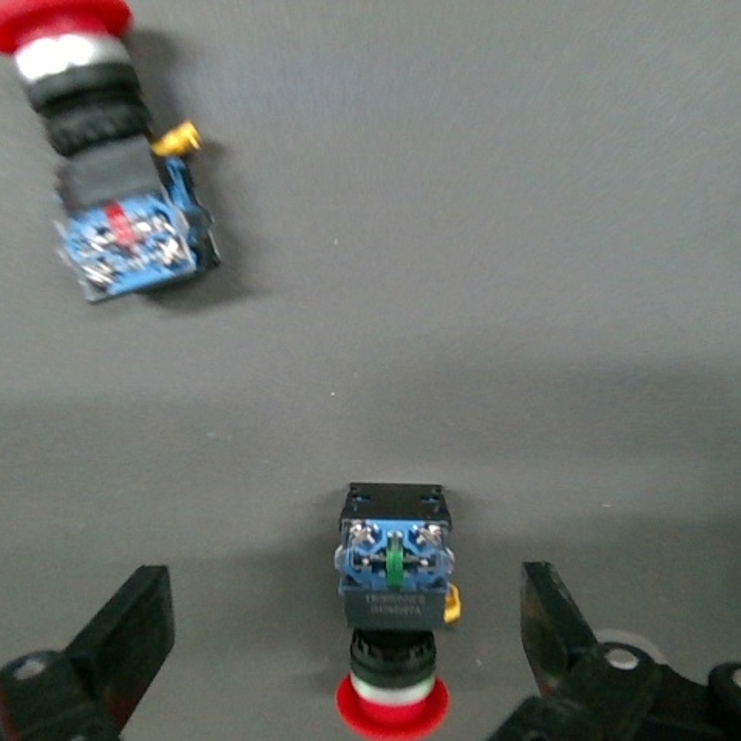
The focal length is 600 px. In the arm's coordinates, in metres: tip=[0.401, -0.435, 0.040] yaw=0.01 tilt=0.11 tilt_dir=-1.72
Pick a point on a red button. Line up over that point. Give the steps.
Red button: at (394, 625)
Spot straight below the gripper: (353, 568)
Error right in the picture ≈ 0.013 m
Error up in the picture ≈ -0.021 m
Picture right, in the arm's axes = (cos(yaw), sin(yaw)) = (cos(0.01), sin(0.01)) = (1.000, 0.010)
Picture up, in the arm's axes = (-sin(yaw), cos(yaw)) = (-0.010, 1.000)
Move = error right × picture right + error up × picture up = 0.013 × (1.000, 0.010) + (-0.021) × (-0.010, 1.000) = (0.013, -0.021) m
Target = tip + move = (0.401, -0.435) + (0.013, -0.021) = (0.414, -0.456) m
Length of the move = √(0.013² + (-0.021)²) = 0.025 m
Lined up to begin with (within 0.02 m)? 0.025 ≥ 0.02, so no
